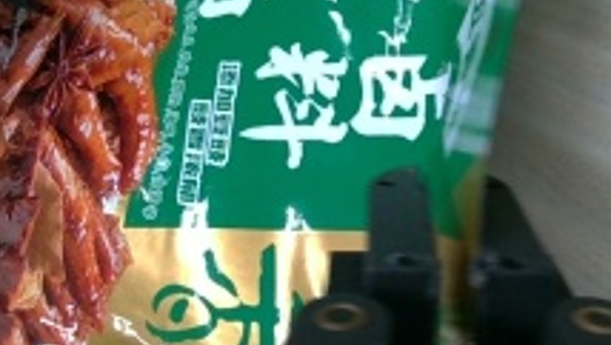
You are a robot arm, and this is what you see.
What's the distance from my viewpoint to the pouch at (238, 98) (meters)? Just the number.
0.153

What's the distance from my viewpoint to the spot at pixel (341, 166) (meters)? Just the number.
0.137

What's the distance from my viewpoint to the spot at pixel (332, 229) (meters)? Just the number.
0.134

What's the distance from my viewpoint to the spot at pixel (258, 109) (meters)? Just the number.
0.150

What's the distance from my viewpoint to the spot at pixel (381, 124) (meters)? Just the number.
0.135

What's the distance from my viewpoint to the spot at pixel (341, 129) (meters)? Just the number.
0.139

